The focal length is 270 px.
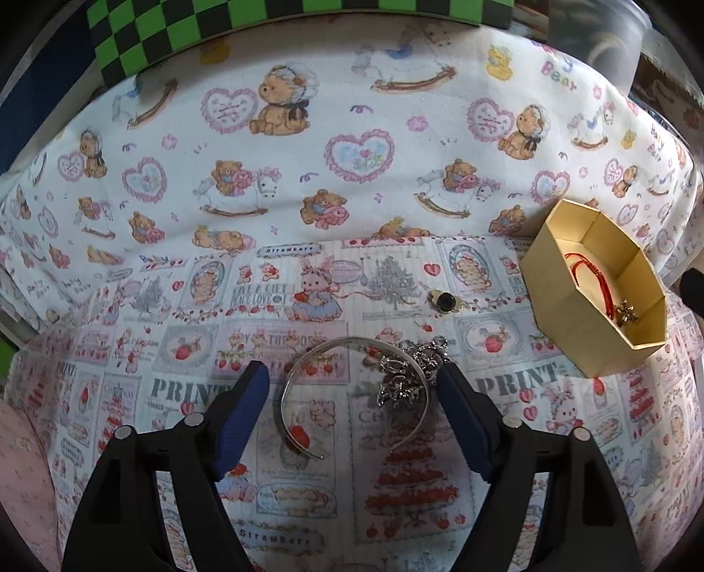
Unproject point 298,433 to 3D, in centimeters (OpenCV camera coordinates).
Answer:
(-2.3, 6.2, 10.8)

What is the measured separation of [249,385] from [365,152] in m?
0.122

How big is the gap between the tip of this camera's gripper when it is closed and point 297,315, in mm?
39

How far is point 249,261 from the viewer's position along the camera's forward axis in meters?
0.169

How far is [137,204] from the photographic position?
5.15 inches

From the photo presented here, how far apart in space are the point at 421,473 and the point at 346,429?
4.0 centimetres

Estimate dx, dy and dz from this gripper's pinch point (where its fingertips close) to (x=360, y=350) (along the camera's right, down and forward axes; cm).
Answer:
(0.5, -0.7, 0.2)

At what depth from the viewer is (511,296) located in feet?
0.481

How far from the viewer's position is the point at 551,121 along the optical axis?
0.322 feet

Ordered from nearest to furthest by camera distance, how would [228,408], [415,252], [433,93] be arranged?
[228,408]
[433,93]
[415,252]

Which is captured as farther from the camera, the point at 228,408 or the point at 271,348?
the point at 271,348

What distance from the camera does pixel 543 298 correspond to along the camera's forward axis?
0.128m

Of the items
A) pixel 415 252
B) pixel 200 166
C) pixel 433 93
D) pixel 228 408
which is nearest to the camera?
pixel 228 408

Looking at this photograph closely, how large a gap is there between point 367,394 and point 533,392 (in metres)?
0.088

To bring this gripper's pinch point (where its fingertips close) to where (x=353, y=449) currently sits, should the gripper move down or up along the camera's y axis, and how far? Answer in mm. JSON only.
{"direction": "down", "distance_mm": 33}

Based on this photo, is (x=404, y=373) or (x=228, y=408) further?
(x=404, y=373)

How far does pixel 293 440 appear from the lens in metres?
0.105

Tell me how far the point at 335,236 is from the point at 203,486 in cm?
15.6

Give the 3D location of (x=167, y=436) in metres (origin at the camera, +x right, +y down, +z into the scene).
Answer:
(-0.057, 0.044, 0.061)

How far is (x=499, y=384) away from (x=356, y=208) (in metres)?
0.128

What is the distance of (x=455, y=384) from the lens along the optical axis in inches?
3.71

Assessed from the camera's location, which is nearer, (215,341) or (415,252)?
(215,341)

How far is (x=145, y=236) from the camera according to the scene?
0.506 ft

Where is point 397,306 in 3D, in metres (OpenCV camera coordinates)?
(0.026, 0.007, 0.147)

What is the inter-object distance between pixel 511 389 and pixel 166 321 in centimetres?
20.6

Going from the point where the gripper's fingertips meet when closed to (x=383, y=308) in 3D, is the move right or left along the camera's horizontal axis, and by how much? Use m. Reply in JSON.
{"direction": "right", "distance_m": 0.018}

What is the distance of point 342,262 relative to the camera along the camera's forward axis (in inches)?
6.51
